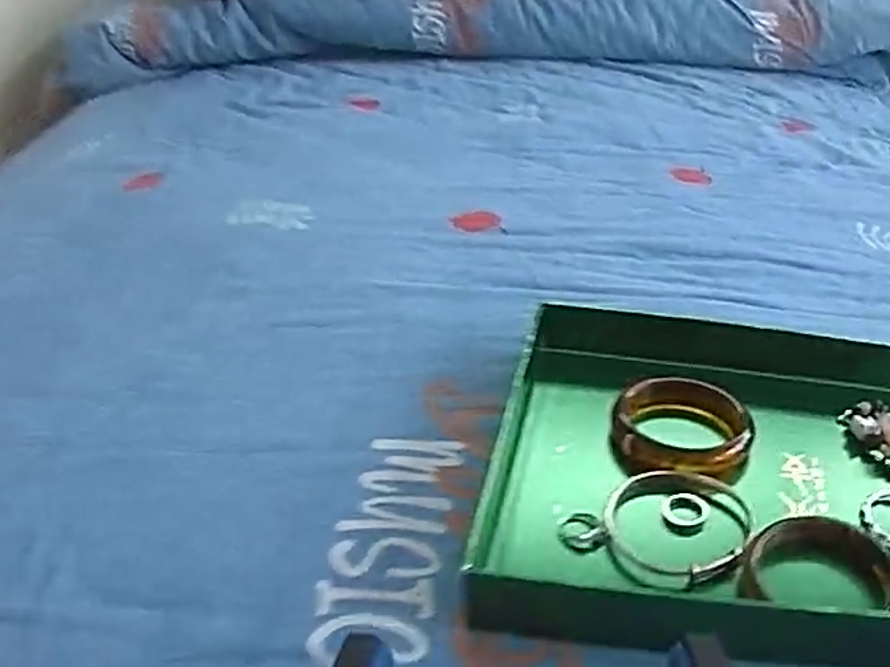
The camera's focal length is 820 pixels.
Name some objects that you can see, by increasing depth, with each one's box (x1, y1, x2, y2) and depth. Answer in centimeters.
1. silver ring: [557, 512, 607, 554]; 36.8 cm
2. silver ring: [661, 491, 711, 536]; 38.6 cm
3. silver bangle: [557, 471, 755, 587]; 38.7 cm
4. brown bangle: [610, 377, 753, 479]; 44.4 cm

